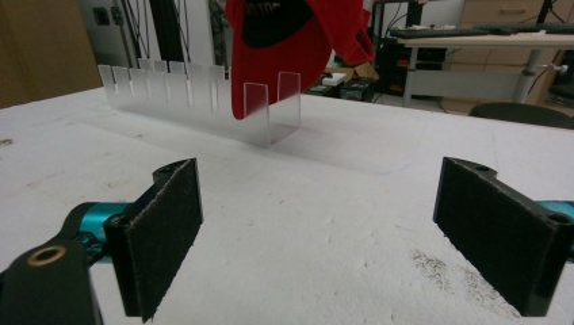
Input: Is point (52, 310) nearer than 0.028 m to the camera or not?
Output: No
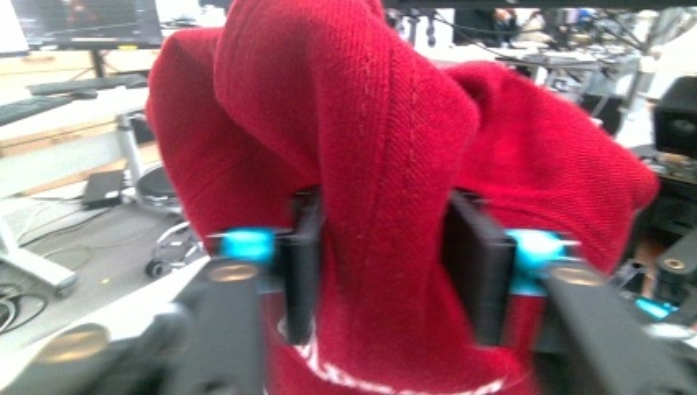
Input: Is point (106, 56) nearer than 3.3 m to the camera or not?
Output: Yes
